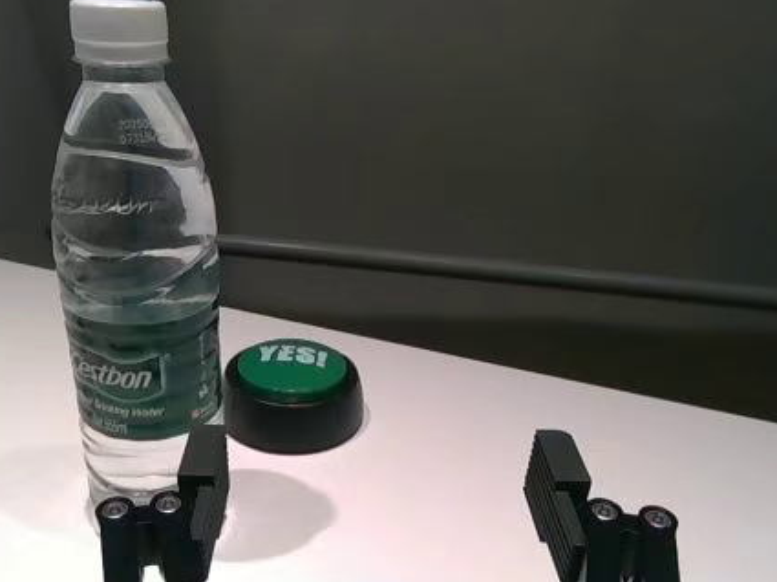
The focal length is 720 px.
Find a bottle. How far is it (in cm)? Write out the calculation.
Position in the image: (130, 262)
Endpoints: (53, 254), (217, 240)
Span in pixels = √((217 - 53)² + (254 - 240)²) = 165 px
Actual span ≈ 6.2 cm
Depth = focal length · actual span / span in pixels = 720 · 6.2 / 165 = 27.1 cm
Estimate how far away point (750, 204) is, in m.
0.897
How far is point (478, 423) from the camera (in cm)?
45.1
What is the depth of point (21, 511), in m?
0.361
